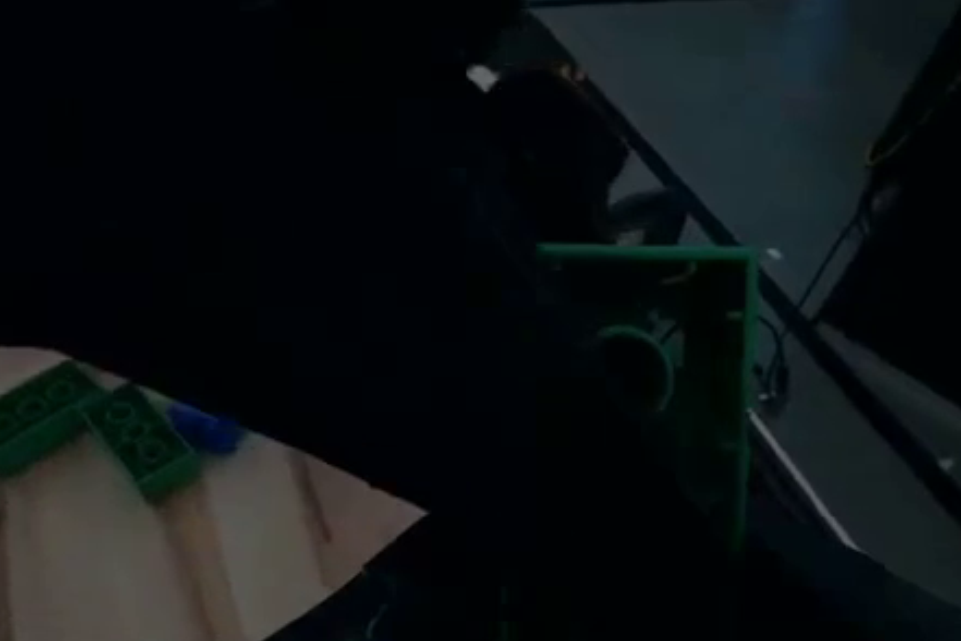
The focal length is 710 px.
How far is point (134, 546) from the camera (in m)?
0.359
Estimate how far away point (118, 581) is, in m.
0.347
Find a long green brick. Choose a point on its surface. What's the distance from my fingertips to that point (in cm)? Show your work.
Where the fingertips would meet: at (610, 510), depth ≈ 10.9 cm
Long green brick: at (25, 426), depth ≈ 36.8 cm
Forward = object depth - fingertip depth = 36.8 - 10.9 = 25.9 cm
Right of the fingertips ≈ -28.2 cm
Down from the fingertips ≈ 0.1 cm
Straight-line distance = √(forward² + right² + down²) = √(25.9² + (-28.2)² + 0.1²) = 38.3 cm
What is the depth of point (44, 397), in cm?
37.9
